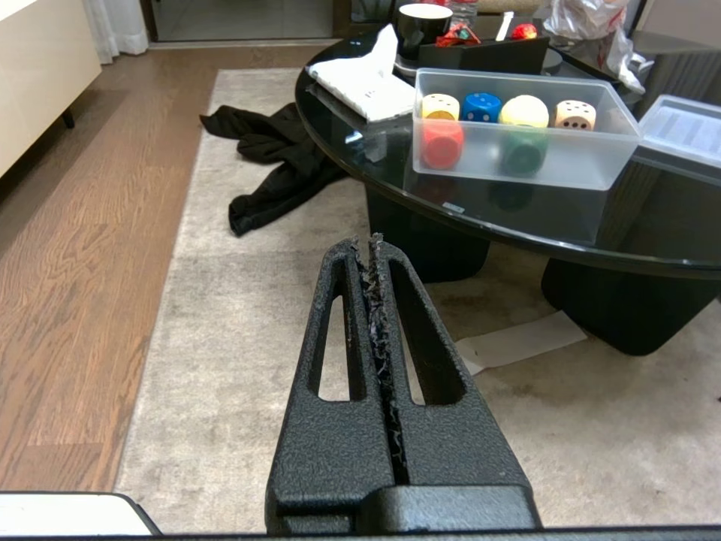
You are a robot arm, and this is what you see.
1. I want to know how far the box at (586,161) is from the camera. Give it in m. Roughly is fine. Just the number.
0.59
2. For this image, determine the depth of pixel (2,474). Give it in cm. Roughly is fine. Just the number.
72
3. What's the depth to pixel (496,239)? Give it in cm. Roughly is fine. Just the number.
55
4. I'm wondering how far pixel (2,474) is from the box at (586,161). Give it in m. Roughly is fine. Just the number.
0.93
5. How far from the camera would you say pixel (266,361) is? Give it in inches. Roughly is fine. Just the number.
36
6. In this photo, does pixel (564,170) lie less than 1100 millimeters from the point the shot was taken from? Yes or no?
yes
